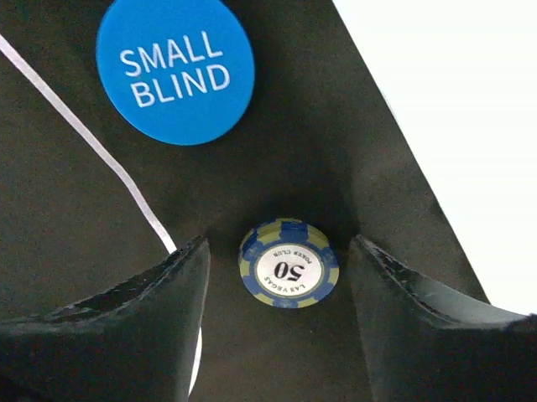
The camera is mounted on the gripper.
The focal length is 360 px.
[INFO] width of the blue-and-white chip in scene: 38 millimeters
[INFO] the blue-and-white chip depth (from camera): 143 millimeters
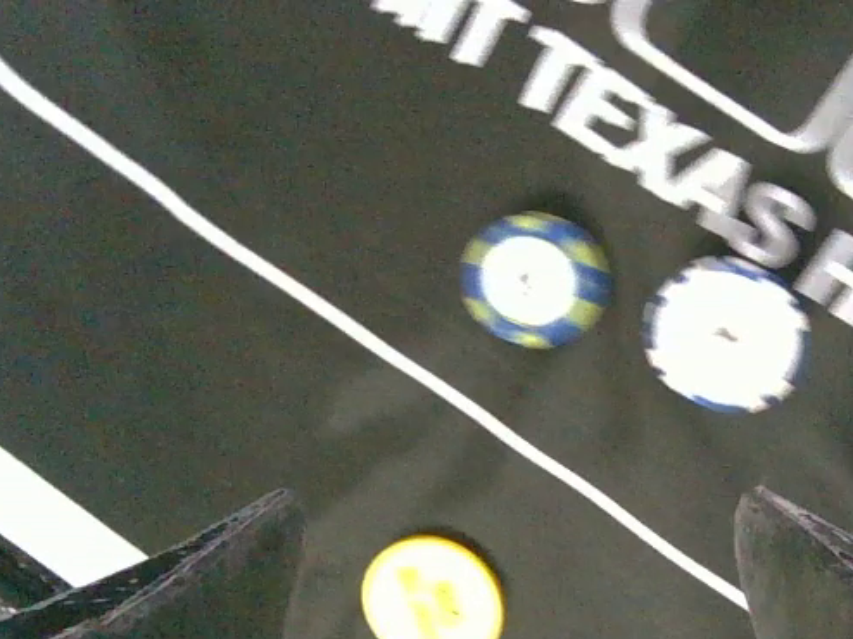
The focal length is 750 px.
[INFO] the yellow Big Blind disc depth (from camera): 272 millimeters
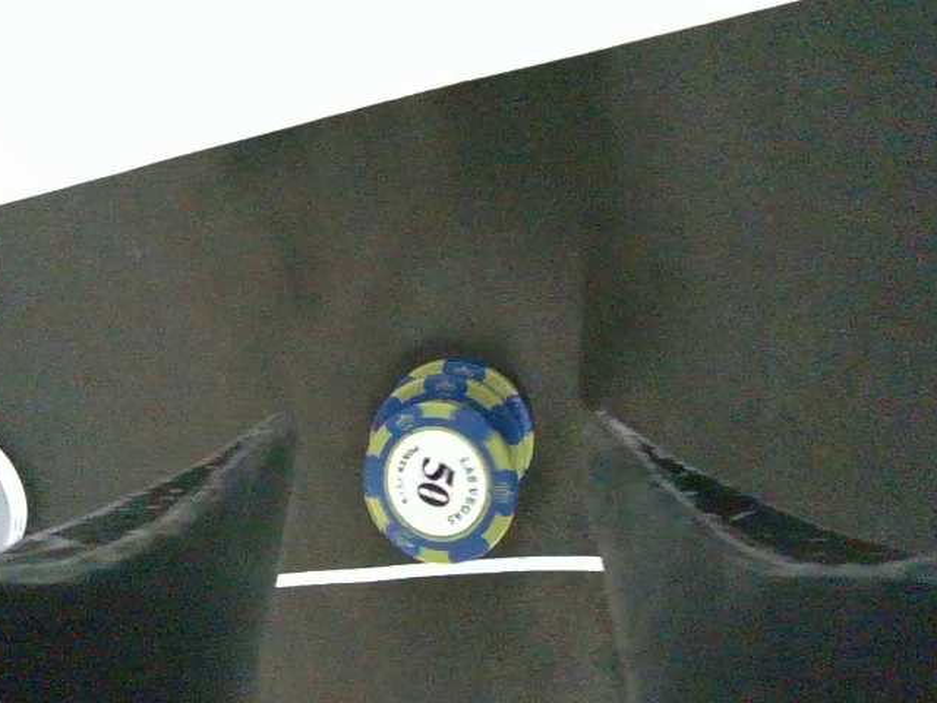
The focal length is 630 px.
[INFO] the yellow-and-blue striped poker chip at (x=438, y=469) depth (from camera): 152 millimeters
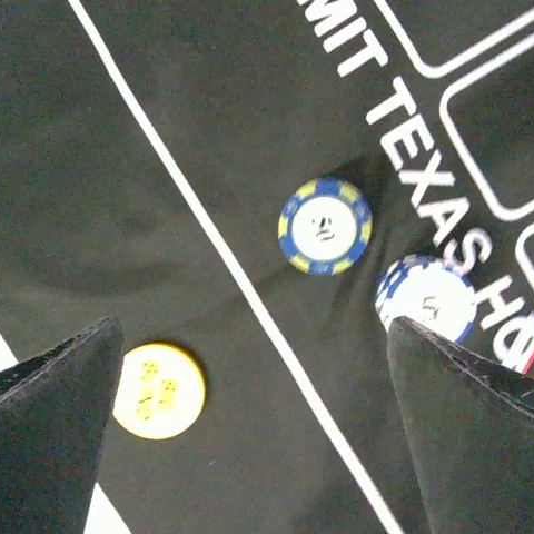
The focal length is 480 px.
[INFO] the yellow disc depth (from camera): 252 millimeters
